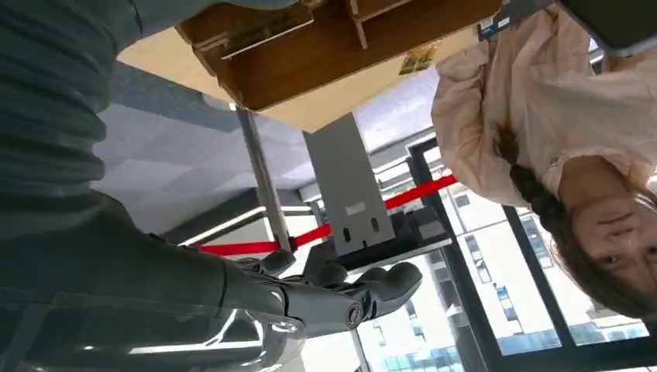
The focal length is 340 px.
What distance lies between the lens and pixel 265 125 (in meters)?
2.433

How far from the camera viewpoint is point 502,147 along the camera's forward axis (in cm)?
80.6

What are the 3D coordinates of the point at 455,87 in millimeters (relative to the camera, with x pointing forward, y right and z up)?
(865, 330, 262)

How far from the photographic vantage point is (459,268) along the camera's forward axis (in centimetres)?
347.0

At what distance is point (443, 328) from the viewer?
3.453m

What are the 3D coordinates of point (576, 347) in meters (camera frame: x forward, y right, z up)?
(3.163, 2.367, -1.513)

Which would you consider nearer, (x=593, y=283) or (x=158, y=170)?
(x=593, y=283)

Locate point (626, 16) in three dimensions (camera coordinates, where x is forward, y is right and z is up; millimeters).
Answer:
(142, 127, 73)

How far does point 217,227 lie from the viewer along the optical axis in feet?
12.171

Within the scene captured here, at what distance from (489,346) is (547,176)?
128.39 inches

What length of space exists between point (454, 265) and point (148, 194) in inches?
120.54

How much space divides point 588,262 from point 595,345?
3472 millimetres

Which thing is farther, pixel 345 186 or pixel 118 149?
pixel 118 149

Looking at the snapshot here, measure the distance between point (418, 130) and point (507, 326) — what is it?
2.189 meters

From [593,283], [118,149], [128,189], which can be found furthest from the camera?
[128,189]

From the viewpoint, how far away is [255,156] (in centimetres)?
177.9

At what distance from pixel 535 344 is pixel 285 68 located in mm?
3974

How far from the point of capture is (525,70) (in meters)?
0.743

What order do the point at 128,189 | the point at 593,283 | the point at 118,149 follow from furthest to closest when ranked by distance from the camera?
the point at 128,189, the point at 118,149, the point at 593,283

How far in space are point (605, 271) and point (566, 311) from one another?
3309mm

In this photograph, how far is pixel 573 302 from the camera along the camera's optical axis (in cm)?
319.9

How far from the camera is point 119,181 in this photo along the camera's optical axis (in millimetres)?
2557

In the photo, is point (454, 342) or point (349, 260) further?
point (454, 342)
